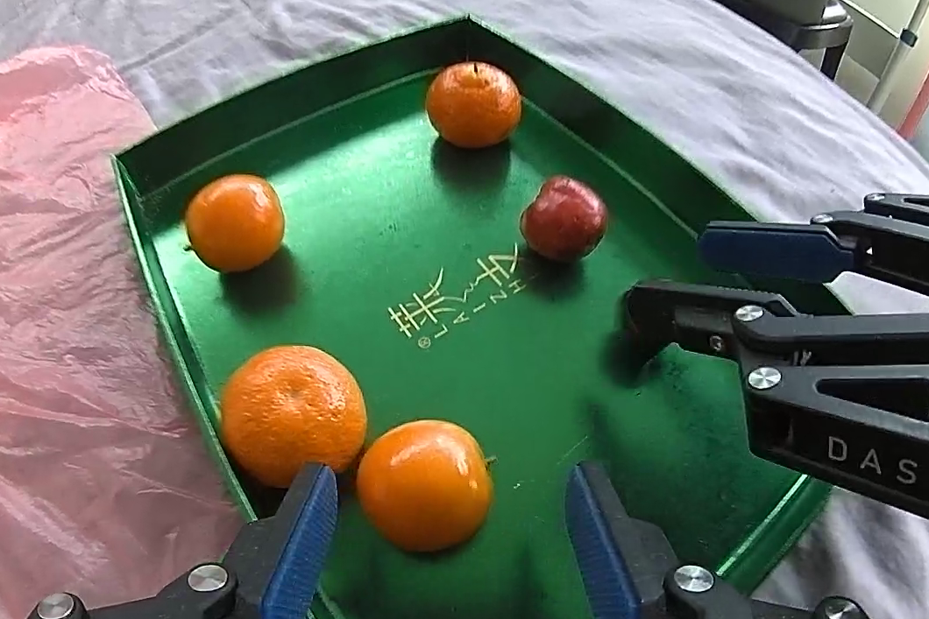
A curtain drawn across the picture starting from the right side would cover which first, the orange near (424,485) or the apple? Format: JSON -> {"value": "the apple"}
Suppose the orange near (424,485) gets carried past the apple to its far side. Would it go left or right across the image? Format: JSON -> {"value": "right"}
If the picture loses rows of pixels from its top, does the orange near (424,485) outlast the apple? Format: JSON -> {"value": "yes"}
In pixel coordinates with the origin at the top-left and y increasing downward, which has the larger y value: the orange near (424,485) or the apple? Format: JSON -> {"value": "the orange"}
